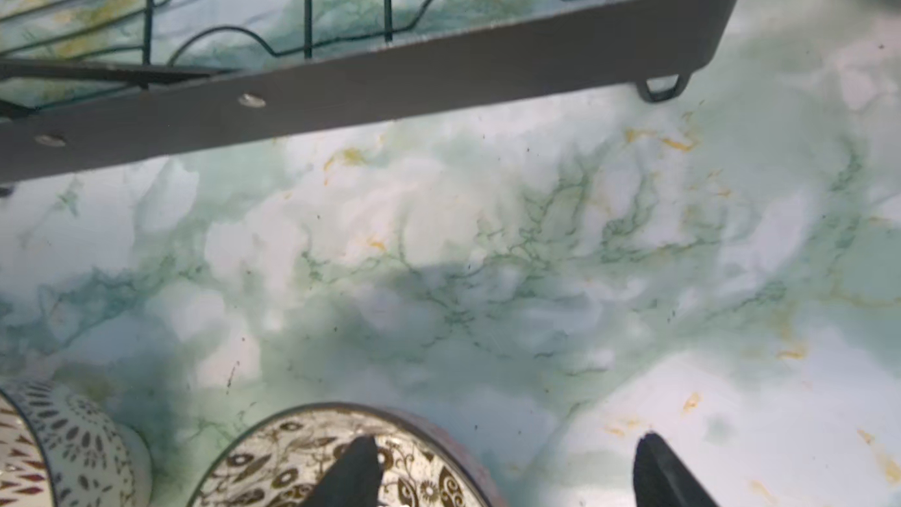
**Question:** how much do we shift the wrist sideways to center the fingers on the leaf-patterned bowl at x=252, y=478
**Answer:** left 82mm

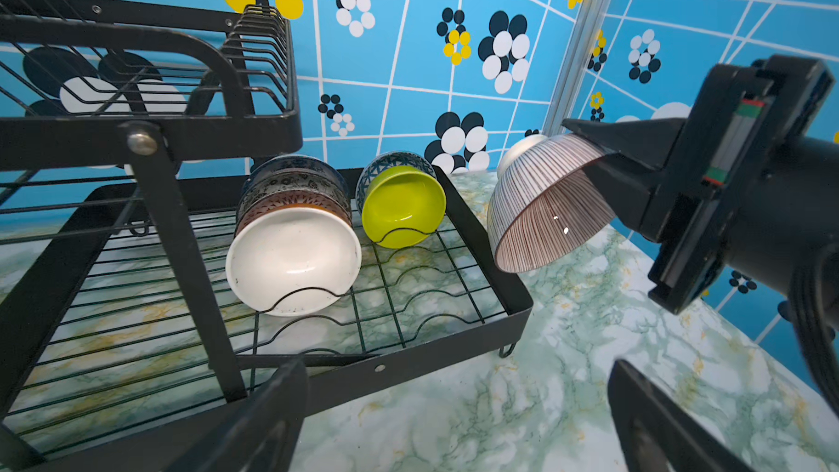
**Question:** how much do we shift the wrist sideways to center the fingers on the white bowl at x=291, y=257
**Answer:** left 176mm

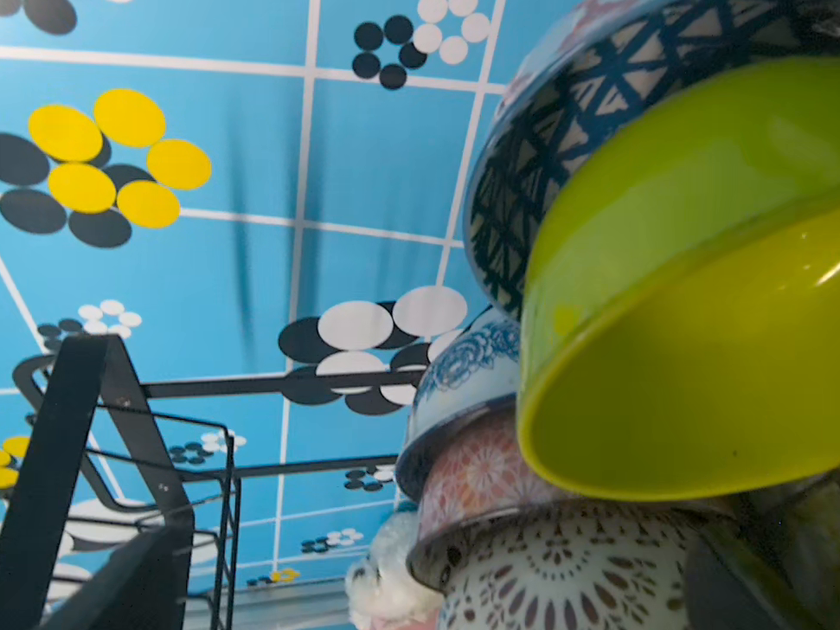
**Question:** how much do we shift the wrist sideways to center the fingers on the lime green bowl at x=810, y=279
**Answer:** right 101mm

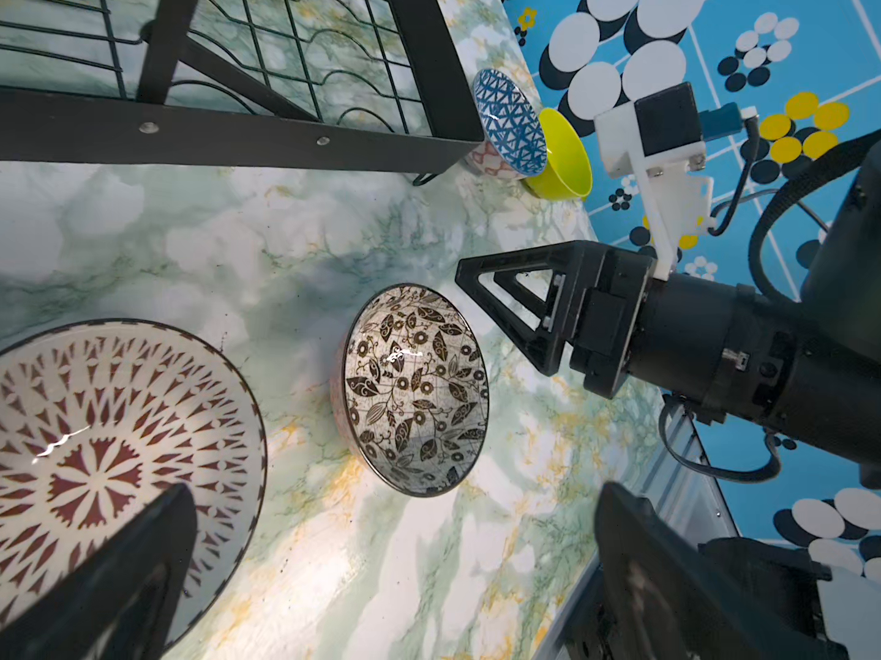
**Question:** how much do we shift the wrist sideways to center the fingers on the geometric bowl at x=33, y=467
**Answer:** left 147mm

